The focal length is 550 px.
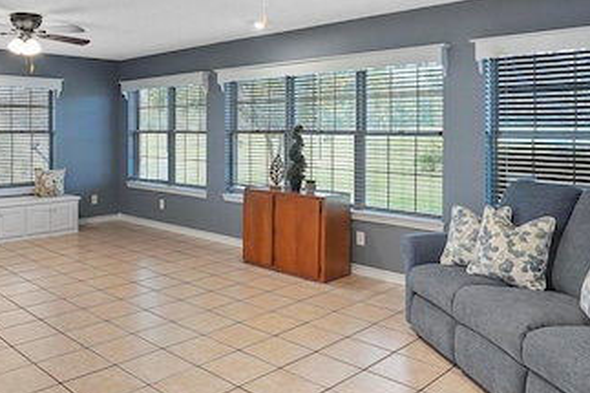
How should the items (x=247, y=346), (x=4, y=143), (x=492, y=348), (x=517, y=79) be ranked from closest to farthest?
(x=492, y=348) < (x=247, y=346) < (x=517, y=79) < (x=4, y=143)

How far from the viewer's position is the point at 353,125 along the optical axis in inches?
223

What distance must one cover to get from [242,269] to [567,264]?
3093 millimetres

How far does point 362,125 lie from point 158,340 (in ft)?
9.55

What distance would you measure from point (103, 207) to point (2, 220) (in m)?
1.80

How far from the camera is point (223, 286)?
519 centimetres

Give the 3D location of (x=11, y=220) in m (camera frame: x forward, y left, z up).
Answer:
(6.76, 3.62, -0.31)

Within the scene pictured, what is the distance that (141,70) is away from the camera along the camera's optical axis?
7.84m

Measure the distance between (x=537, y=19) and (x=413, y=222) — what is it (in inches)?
76.6

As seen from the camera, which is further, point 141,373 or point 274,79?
point 274,79

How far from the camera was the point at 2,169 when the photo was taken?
715 centimetres

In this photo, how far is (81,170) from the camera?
26.2 feet

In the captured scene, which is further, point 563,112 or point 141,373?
point 563,112

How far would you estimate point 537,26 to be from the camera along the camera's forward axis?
14.2 feet

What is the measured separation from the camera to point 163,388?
10.5 feet

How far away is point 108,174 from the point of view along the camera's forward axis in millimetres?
8337

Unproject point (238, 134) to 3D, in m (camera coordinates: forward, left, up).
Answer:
(6.73, 0.72, 0.78)

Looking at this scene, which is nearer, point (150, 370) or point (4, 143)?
point (150, 370)

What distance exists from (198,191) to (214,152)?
673 millimetres

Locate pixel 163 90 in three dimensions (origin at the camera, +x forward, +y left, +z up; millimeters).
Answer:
(7715, 1914, 1535)

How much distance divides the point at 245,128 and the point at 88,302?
114 inches

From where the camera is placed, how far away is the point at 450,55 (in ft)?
15.8

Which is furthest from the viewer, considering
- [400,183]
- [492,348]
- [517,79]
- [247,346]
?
[400,183]
